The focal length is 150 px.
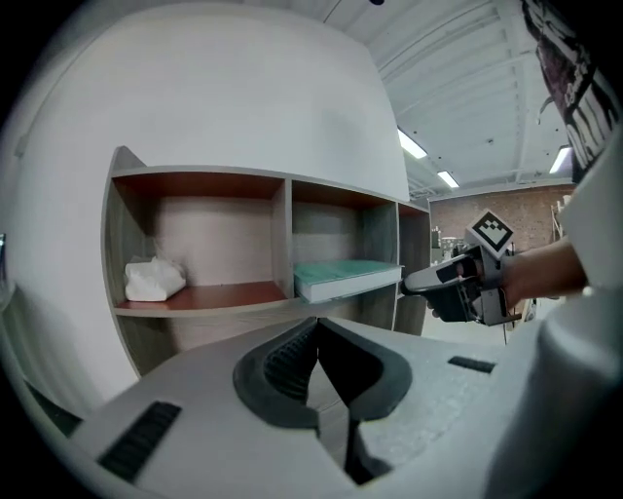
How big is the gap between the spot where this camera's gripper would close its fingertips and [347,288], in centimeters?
14.9

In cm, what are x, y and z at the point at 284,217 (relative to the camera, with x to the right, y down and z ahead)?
(-4.8, -5.0, 24.0)

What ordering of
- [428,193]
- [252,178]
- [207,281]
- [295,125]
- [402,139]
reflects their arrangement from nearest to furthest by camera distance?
[252,178] < [207,281] < [295,125] < [402,139] < [428,193]

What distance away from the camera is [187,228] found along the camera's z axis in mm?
264

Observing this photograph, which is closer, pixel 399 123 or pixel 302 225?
pixel 302 225

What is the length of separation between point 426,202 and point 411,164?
3157 millimetres

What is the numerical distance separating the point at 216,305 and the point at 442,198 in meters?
5.541

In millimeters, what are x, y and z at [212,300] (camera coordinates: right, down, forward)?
(-175, 93, 217)

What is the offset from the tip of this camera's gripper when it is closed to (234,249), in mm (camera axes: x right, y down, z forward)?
(-190, -47, 202)

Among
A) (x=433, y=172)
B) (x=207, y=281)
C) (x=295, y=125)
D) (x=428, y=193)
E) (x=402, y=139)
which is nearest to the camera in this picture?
(x=207, y=281)

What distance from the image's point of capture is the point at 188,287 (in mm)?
264

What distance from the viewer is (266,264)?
0.346 m

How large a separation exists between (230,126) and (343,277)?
0.454 m

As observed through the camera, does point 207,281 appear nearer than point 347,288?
No

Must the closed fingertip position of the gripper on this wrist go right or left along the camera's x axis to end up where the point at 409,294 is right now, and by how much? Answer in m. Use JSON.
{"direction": "right", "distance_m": 0.131}

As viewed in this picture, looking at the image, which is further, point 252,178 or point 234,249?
point 234,249

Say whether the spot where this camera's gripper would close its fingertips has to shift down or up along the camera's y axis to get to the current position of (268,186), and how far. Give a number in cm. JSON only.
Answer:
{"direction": "up", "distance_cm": 16.8}

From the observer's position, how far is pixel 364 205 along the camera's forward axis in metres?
0.415

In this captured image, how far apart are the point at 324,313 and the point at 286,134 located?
1.774 feet

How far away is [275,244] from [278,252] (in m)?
0.028

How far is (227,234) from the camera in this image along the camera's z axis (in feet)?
0.997

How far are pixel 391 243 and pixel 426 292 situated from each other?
24.3 centimetres

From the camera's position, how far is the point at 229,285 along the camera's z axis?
30.3 centimetres

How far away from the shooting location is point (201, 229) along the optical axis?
0.279m

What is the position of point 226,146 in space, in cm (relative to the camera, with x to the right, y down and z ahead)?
(-21.5, -24.8, 28.8)

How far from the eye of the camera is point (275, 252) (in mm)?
305

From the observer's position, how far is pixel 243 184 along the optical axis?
0.789 feet
